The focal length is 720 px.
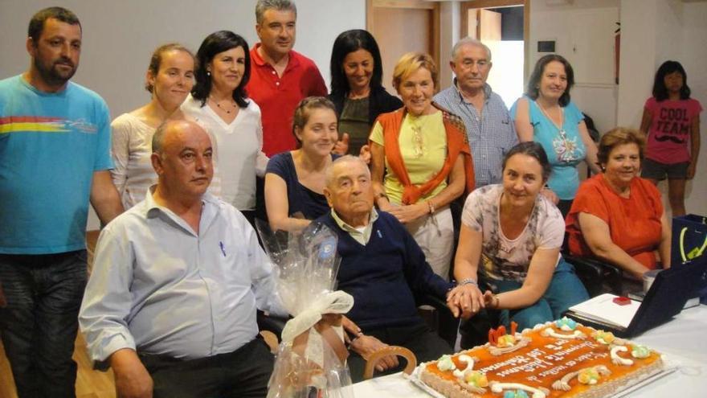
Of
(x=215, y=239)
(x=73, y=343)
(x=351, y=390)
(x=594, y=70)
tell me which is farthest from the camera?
(x=594, y=70)

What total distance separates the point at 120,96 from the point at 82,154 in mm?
3752

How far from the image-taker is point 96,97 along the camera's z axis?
2.64 meters

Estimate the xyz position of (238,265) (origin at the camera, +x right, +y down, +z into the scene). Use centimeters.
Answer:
(-37, 21, 229)

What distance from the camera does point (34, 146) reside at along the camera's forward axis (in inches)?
97.0

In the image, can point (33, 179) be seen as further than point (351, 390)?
Yes

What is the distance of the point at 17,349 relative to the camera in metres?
2.55

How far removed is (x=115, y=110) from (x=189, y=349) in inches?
174

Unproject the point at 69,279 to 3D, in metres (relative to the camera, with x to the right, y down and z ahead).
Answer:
(-1.04, 0.29, 2.62)

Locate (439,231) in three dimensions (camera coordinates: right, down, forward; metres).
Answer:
(0.39, 0.15, 3.24)

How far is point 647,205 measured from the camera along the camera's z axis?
3.29 metres

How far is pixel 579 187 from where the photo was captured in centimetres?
343

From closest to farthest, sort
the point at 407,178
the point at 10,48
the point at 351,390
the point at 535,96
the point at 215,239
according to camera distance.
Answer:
the point at 351,390, the point at 215,239, the point at 407,178, the point at 535,96, the point at 10,48

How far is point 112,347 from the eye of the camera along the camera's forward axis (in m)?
1.99

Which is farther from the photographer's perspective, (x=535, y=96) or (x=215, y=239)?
(x=535, y=96)

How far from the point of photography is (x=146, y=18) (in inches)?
241

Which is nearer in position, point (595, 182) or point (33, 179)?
point (33, 179)

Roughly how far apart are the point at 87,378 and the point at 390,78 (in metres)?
5.34

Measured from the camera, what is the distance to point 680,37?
621 centimetres

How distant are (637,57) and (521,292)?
4.12 meters

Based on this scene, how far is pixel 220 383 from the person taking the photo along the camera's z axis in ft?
7.16

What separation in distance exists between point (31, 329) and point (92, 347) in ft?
2.27

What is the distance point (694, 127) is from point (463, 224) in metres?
3.83
